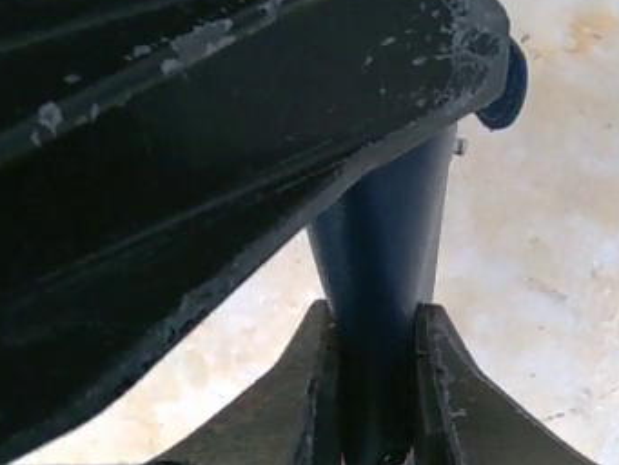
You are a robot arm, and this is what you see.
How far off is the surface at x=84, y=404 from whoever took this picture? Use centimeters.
Approx. 6.9 cm.
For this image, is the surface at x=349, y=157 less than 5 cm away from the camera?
No.
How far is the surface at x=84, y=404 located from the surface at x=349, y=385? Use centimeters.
Approx. 6.1 cm.
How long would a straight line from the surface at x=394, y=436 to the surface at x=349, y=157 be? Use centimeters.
Approx. 6.0 cm.
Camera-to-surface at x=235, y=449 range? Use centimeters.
Approx. 8.3 cm.
